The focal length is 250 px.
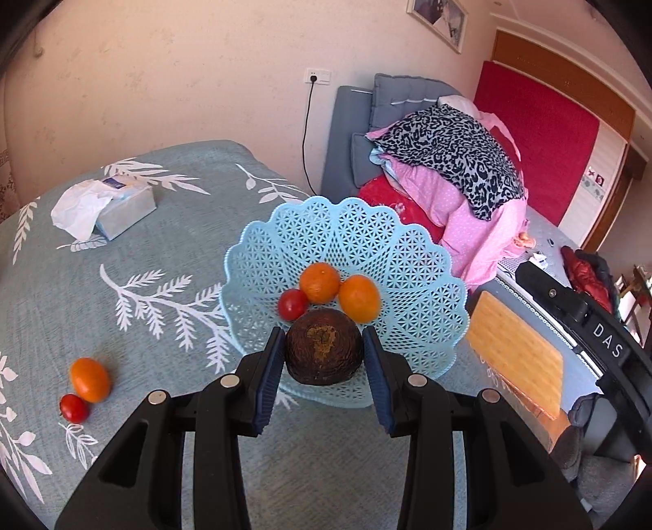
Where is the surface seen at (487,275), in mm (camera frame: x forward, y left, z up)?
(1000, -770, -28)

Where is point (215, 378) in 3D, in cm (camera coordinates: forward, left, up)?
(17.9, 8.8, -8.9)

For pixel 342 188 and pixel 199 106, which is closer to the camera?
pixel 199 106

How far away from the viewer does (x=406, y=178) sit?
121.8cm

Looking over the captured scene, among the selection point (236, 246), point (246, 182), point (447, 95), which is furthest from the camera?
point (447, 95)

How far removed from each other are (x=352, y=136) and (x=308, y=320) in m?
1.41

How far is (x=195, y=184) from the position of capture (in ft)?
1.22

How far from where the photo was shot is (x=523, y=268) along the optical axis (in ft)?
0.43

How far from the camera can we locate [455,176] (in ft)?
3.24

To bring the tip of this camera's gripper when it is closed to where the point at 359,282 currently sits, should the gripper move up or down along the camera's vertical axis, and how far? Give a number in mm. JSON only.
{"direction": "up", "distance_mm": 23}

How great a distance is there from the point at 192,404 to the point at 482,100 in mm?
3890

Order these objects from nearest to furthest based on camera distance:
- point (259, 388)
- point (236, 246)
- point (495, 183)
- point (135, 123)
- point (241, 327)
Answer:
point (259, 388)
point (241, 327)
point (236, 246)
point (135, 123)
point (495, 183)

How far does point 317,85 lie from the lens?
43.75 inches

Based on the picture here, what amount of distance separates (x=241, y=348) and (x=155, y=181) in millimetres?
378

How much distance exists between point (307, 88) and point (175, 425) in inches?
56.98

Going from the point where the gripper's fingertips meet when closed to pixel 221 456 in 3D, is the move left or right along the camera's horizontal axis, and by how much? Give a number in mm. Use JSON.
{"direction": "left", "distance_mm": 25}

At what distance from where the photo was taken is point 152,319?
198 mm

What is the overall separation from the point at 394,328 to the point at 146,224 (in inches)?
13.30

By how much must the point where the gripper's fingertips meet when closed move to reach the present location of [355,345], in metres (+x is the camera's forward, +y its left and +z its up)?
(-0.012, -0.016, -0.003)

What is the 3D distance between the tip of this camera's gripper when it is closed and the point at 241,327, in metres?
0.07

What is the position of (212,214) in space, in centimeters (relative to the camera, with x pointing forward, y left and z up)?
(32.0, 15.4, 7.6)

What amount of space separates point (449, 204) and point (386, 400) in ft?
3.88

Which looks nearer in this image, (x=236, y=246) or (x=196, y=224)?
(x=236, y=246)

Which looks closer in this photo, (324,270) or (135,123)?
(324,270)

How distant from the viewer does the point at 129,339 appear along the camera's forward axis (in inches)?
6.98

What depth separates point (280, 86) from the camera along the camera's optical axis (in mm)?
994

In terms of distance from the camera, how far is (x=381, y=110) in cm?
124.5
